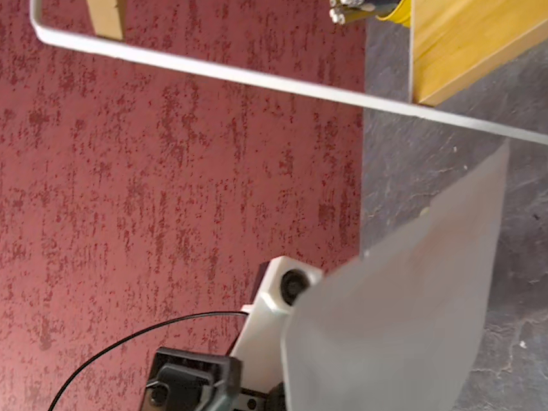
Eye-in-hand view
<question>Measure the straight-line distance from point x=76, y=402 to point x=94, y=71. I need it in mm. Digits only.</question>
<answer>450</answer>
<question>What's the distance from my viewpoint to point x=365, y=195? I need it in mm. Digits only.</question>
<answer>683</answer>
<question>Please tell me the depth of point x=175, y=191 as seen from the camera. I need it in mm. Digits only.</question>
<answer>697</answer>
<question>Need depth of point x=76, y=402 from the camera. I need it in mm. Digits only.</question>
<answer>623</answer>
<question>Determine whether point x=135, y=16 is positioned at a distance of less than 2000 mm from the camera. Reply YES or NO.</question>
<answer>YES</answer>
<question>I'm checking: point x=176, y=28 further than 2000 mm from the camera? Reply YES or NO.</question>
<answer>NO</answer>
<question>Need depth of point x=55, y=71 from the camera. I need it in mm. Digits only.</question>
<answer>679</answer>
